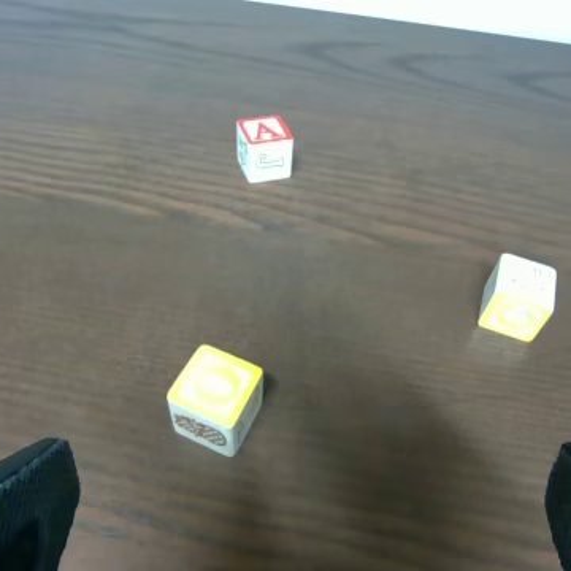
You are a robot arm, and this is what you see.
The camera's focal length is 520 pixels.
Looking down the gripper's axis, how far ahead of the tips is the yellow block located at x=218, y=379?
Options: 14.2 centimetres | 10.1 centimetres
10.1 centimetres
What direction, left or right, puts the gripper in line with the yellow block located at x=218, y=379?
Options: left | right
left
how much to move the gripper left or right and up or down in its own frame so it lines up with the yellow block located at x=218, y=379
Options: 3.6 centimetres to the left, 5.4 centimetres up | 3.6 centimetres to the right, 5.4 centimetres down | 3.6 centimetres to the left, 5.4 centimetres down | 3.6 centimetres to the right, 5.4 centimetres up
3.6 centimetres to the left, 5.4 centimetres down
